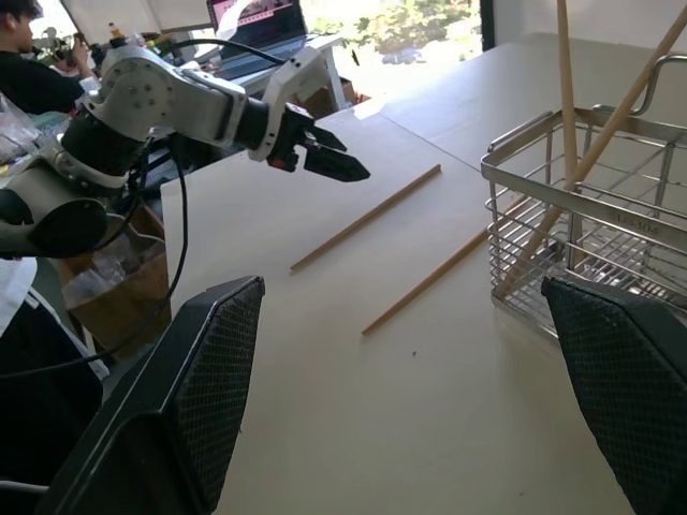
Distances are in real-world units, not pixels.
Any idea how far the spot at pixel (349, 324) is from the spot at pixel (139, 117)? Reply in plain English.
Straight-line distance, the spot at pixel (349, 324) to the spot at pixel (139, 117): 0.244 meters.
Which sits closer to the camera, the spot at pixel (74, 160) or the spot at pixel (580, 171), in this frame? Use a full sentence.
Between the spot at pixel (74, 160) and the spot at pixel (580, 171), the one more in the foreground is the spot at pixel (580, 171).
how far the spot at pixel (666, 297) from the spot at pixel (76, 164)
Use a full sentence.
distance from the spot at pixel (666, 297) to the spot at pixel (76, 164) is roughly 0.459 meters
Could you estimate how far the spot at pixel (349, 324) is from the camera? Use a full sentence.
The camera depth at the spot at pixel (349, 324) is 0.375 meters.
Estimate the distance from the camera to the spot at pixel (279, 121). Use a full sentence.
Measured from the camera, the spot at pixel (279, 121) is 0.390 meters away.
